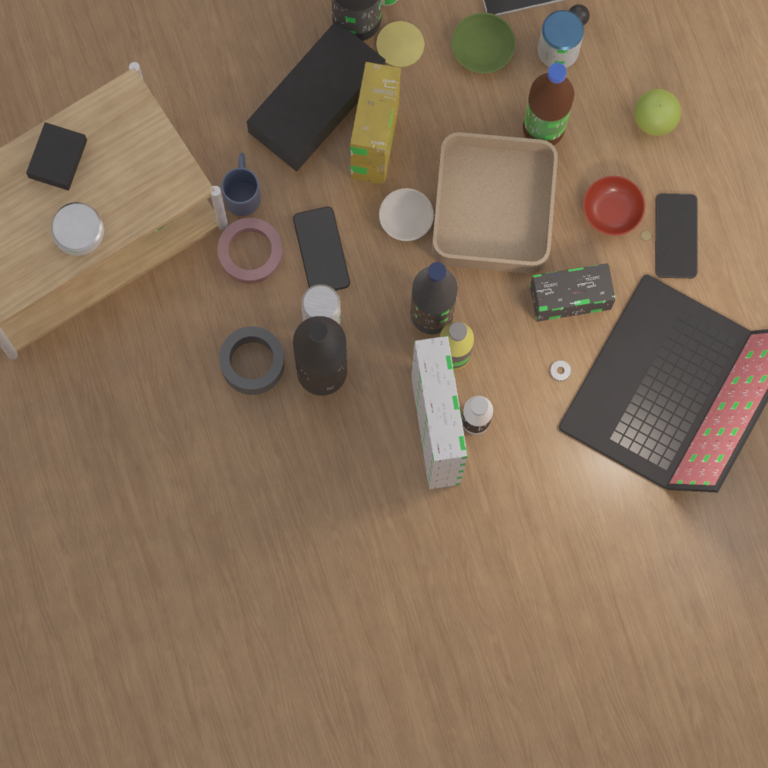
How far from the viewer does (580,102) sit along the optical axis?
4.195 m

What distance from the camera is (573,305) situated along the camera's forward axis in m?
4.040

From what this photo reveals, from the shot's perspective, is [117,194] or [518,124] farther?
[518,124]

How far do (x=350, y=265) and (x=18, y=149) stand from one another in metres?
0.614

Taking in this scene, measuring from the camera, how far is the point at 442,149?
4113 millimetres

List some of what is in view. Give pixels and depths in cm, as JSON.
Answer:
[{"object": "bowl", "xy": [483, 42], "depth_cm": 421.2}, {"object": "can", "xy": [321, 302], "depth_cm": 399.2}]

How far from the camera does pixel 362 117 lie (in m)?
3.968

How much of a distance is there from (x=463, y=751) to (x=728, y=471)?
2.134 feet

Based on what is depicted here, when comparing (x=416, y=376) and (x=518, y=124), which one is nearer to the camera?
(x=416, y=376)

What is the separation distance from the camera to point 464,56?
4.202 meters

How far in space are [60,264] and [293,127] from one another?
0.501m

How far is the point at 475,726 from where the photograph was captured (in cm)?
397.3

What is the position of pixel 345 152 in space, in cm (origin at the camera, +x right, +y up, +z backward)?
(-6.9, 41.1, -417.3)

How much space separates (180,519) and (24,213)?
1.924 feet

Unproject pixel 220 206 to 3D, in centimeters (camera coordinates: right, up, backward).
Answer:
(-27.9, 30.2, -399.4)

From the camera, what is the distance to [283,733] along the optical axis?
13.019ft

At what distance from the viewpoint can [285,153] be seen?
4111mm
